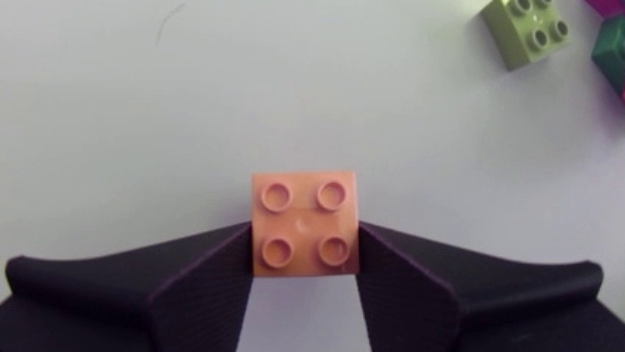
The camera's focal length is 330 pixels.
The spot at pixel (463,18) and the small lime brick located at (528,24): distance?
Answer: roughly 30 millimeters
How far is the small lime brick located at (528,24) from where the picture was taken?
Answer: I'd say 107 millimeters.
How much distance separates the camera from the spot at pixel (236,190)?
Answer: Roughly 134 millimeters.
Work out how far the spot at pixel (409,259) is from the camera's viewpoint.
Answer: It's 66 millimeters away.
how far away is the spot at pixel (491,30) from the spot at pixel (409,259)
Answer: I'd say 117 millimeters.
What's the distance from my viewpoint to the spot at pixel (224,22)?
Answer: 128 millimeters from the camera.
Give the depth of the spot at pixel (80,167) relative to the camera.
Answer: It's 136 millimeters away.
From the camera, how far is the spot at pixel (483,193)?
Answer: Approximately 132 millimeters.
